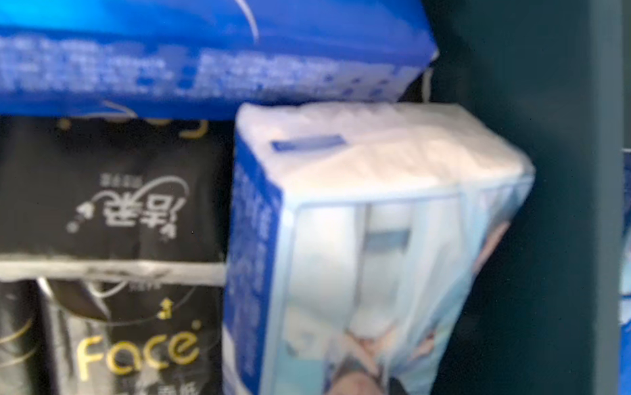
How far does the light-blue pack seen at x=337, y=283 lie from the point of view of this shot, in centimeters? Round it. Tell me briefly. From the lens, the light-blue pack seen at x=337, y=283 is about 7 cm away.
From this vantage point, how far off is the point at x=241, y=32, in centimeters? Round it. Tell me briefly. The depth of the point at x=241, y=32 is 7 cm.
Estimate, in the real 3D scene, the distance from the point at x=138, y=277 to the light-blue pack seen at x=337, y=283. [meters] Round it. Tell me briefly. From the point at x=138, y=277 to the light-blue pack seen at x=337, y=283 it is 0.04 m.
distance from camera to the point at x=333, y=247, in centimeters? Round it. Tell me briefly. From the viewpoint of this photo, the point at x=333, y=247 is 7 cm away.
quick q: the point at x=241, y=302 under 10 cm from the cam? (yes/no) yes
